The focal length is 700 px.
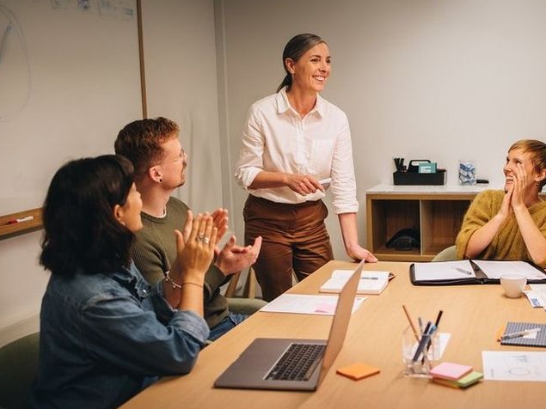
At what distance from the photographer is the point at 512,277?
239 centimetres

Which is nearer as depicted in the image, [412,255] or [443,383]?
[443,383]

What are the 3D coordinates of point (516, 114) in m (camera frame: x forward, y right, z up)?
(4.54, 1.57, 0.58)

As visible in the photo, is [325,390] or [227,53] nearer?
[325,390]

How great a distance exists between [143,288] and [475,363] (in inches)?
38.1

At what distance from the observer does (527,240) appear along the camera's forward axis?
278cm

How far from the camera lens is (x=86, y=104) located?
3400mm

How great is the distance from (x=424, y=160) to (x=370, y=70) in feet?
2.36

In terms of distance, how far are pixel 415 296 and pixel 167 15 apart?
8.54 ft

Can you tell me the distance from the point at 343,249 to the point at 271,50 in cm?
151

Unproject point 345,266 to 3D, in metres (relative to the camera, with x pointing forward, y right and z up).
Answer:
(2.95, 0.30, -0.26)

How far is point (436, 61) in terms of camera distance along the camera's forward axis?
4.66 metres

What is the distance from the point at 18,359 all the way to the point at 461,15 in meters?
3.65

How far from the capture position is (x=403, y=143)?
479 centimetres

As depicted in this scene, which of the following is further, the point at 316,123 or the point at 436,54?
the point at 436,54

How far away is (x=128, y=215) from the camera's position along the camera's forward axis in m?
1.83

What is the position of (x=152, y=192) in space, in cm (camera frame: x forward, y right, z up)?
(248, -43, 4)

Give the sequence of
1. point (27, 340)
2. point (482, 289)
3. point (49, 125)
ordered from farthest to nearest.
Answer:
point (49, 125) > point (482, 289) > point (27, 340)

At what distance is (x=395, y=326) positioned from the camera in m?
2.13

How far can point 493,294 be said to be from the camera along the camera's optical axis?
2.44m

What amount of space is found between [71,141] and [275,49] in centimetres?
210

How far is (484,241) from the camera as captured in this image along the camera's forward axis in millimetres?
2901

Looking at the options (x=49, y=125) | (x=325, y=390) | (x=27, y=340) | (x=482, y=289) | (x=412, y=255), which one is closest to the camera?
(x=325, y=390)
